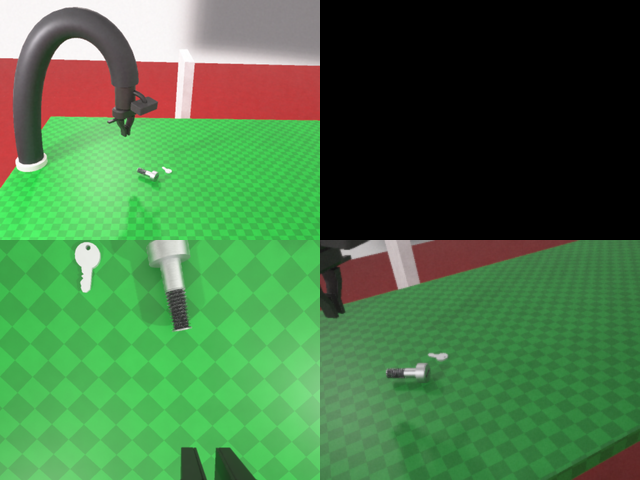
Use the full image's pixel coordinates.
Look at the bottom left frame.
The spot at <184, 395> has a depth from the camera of 21.3 cm.
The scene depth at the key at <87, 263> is 19.5 cm.
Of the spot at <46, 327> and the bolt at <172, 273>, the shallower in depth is the bolt at <172, 273>.
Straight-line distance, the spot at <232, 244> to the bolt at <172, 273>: 6.0 cm.
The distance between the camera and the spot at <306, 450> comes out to 22.0 cm.
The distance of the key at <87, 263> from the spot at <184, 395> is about 13.3 cm.
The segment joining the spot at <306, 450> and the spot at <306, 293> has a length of 13.5 cm.
